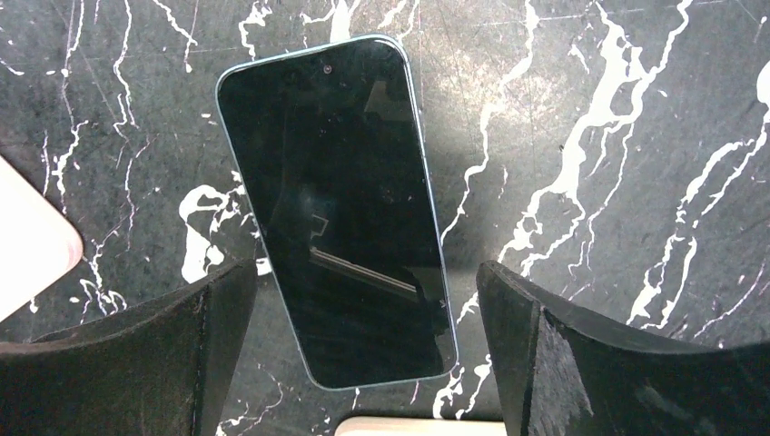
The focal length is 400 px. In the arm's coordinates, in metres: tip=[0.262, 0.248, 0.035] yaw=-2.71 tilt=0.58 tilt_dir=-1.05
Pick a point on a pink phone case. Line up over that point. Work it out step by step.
Pink phone case: pixel (41, 252)
Spot straight below the gripper: (369, 249)
Gap right in the picture ≈ -0.145 m
Gap up in the picture ≈ -0.002 m
Picture right, in the arm's axes = (cos(yaw), sin(yaw)) = (cos(-2.71), sin(-2.71)) = (-0.908, -0.418)
Picture up, in the arm's axes = (-sin(yaw), cos(yaw)) = (0.418, -0.908)
Move = gap right × picture right + gap up × picture up = -0.145 × (-0.908, -0.418) + (-0.002) × (0.418, -0.908) = (0.131, 0.062) m
New position = tip + move = (0.262, 0.248) + (0.131, 0.062) = (0.393, 0.310) m
Distance to move = √(0.131² + 0.062²) = 0.145 m
Lined up already (within 0.02 m)? 0.145 ≥ 0.02, so no
